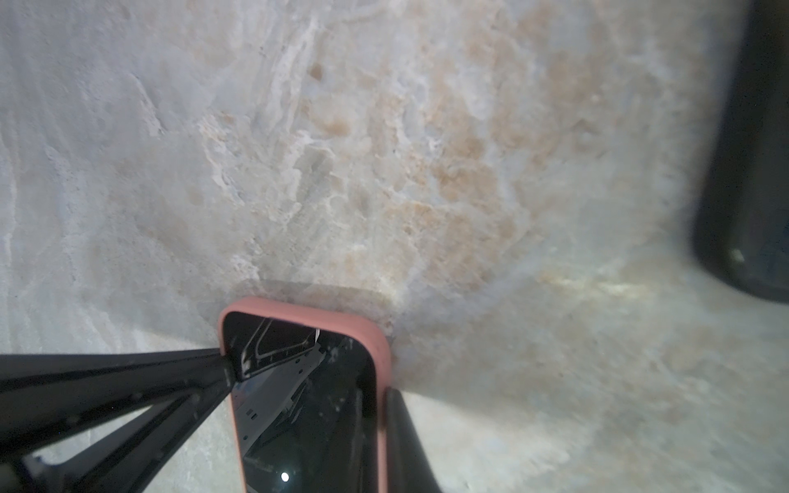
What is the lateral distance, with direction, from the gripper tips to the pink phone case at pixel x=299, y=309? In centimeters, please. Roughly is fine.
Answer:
I'd say 3 centimeters left.
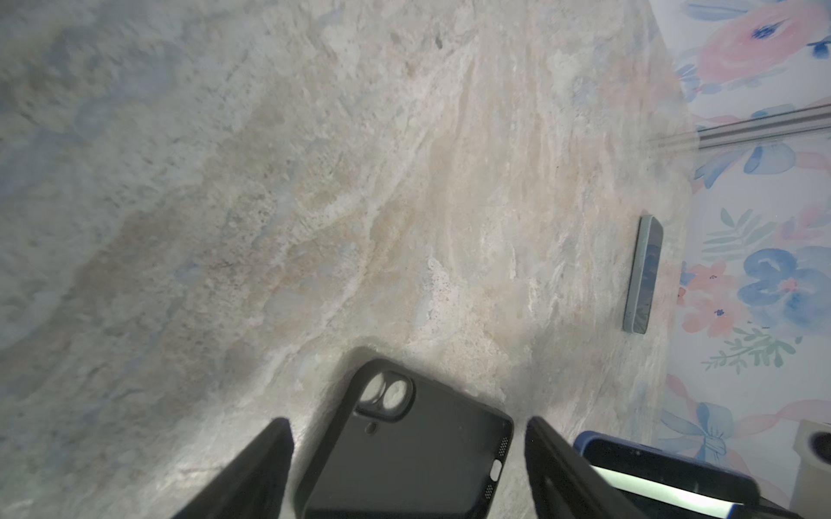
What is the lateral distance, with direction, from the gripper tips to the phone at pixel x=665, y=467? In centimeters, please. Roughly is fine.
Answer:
I'd say 17 centimeters right.
